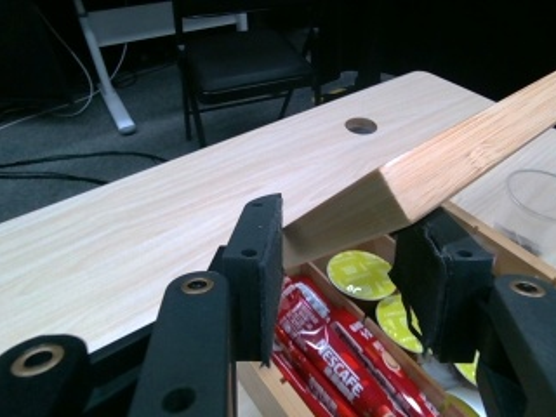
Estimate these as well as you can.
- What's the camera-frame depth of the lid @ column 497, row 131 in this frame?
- The camera is separated from the lid @ column 497, row 131 by 87 millimeters.
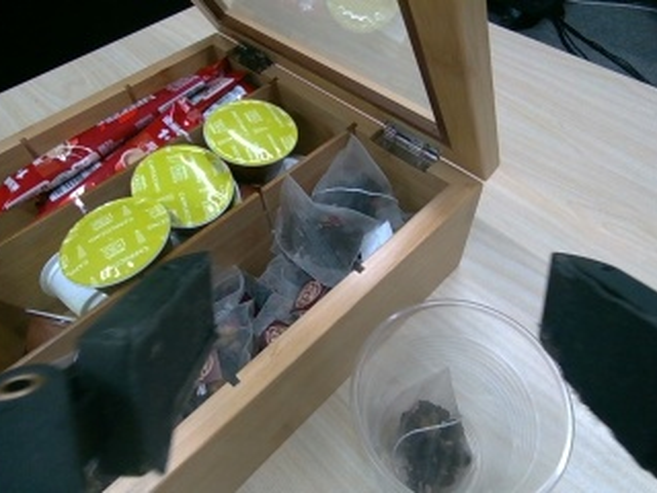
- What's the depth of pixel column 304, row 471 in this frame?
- The camera is separated from pixel column 304, row 471 by 219 millimeters.
